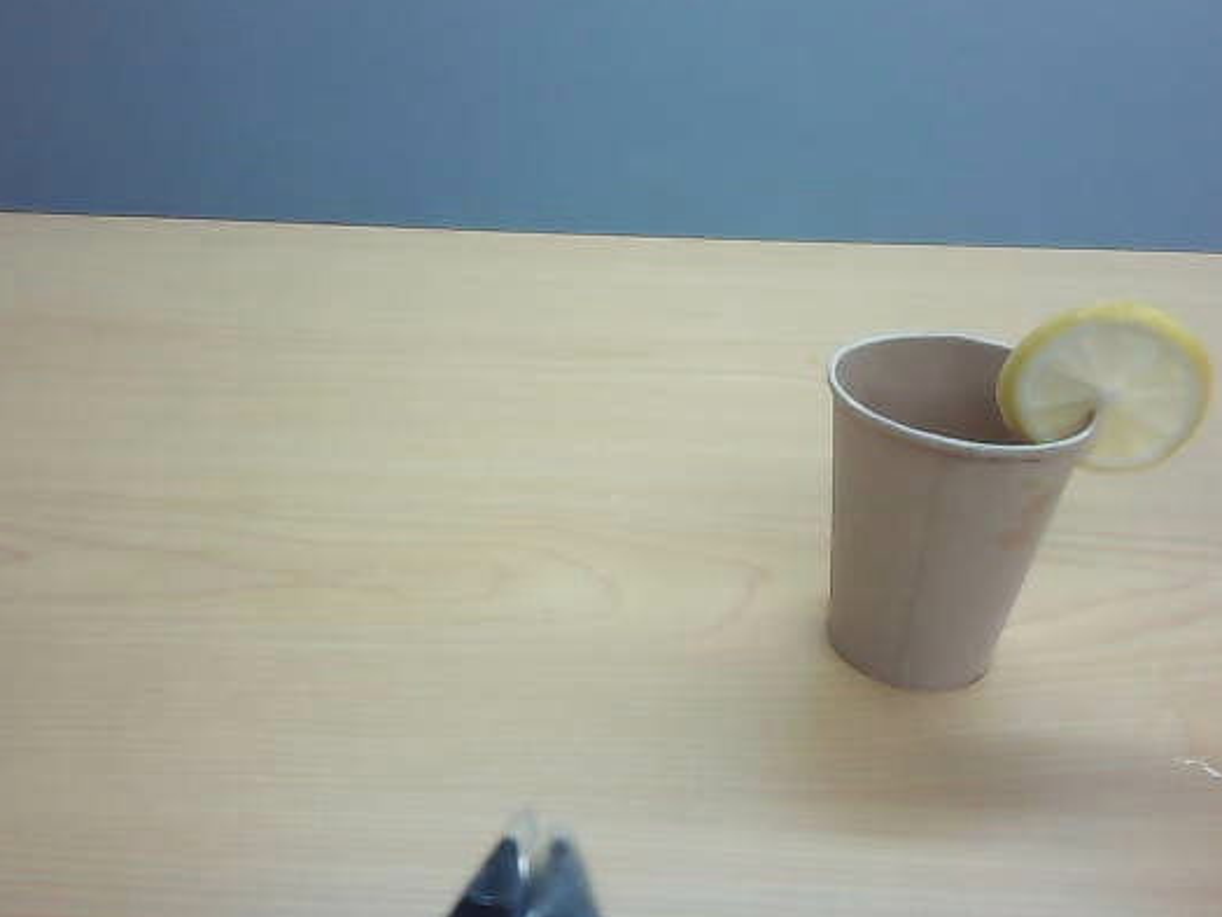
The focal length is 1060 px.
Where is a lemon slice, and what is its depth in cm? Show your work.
Location: (1120, 362)
Edges: (1025, 339), (1196, 425)
Size in the image = sqrt((1196 - 1025)^2 + (425 - 339)^2) = 191 px
Actual size ≈ 5.0 cm
Distance = focal length * actual size / size in the image = 1060 * 5.0 / 191 = 27.7 cm
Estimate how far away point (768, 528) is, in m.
0.41
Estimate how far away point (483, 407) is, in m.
0.49
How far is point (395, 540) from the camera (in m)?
0.39
